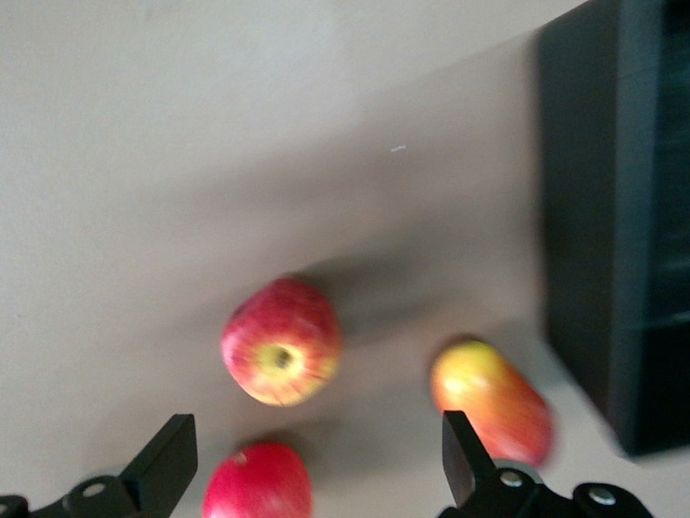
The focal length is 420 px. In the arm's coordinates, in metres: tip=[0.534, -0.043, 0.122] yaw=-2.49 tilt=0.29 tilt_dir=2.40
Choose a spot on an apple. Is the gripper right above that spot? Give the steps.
Apple: pixel (281, 344)
Spot straight below the gripper: (322, 301)
Error right in the picture ≈ -0.024 m
Error up in the picture ≈ -0.010 m
Picture right, in the arm's axes = (cos(yaw), sin(yaw)) = (cos(-2.49), sin(-2.49)) = (-0.795, -0.606)
Picture up, in the arm's axes = (-sin(yaw), cos(yaw)) = (0.606, -0.795)
Move = error right × picture right + error up × picture up = -0.024 × (-0.795, -0.606) + (-0.010) × (0.606, -0.795) = (0.013, 0.022) m
New position = tip + move = (0.534, -0.043) + (0.013, 0.022) = (0.547, -0.021) m
Distance to move = √(0.013² + 0.022²) = 0.026 m
Lined up (within 0.02 m)? 0.026 ≥ 0.02, so no
